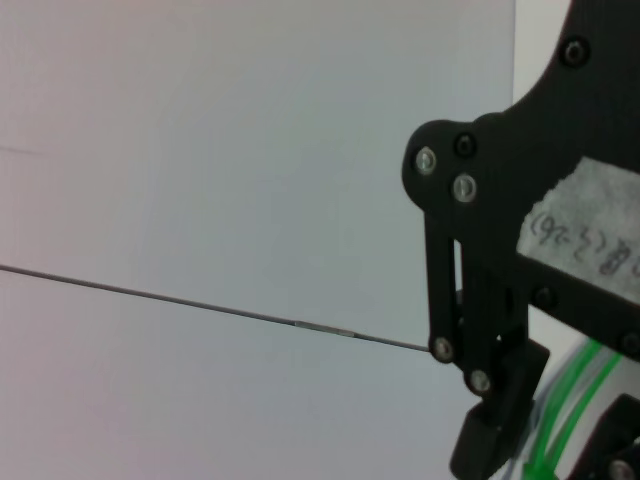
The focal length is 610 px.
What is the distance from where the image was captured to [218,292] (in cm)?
43.2

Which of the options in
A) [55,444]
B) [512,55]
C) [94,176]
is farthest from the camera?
[512,55]

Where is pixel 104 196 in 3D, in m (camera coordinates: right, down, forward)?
(-0.151, -0.034, 0.445)

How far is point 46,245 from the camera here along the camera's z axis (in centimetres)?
42.8

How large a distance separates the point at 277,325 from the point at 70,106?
9.01 inches

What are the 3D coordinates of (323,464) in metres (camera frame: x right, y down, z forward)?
(0.007, 0.147, 0.405)

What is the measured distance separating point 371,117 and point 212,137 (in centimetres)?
13.0

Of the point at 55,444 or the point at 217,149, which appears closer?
the point at 55,444

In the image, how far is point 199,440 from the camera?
39.9 cm

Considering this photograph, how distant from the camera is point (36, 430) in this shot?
388 mm

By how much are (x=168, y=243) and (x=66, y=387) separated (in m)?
0.116

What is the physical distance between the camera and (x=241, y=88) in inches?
19.27

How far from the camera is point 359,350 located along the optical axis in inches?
17.09

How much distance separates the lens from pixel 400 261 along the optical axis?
0.459 metres

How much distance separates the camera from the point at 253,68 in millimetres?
498

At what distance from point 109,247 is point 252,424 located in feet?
0.522

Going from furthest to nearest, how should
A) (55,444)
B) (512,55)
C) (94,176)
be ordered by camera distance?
(512,55)
(94,176)
(55,444)

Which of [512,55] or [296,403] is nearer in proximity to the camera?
[296,403]

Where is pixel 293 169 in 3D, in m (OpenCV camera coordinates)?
(-0.015, -0.057, 0.471)

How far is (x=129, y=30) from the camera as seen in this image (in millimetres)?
495

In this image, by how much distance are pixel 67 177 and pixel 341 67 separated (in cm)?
23.4

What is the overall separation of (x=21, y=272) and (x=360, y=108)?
11.11 inches
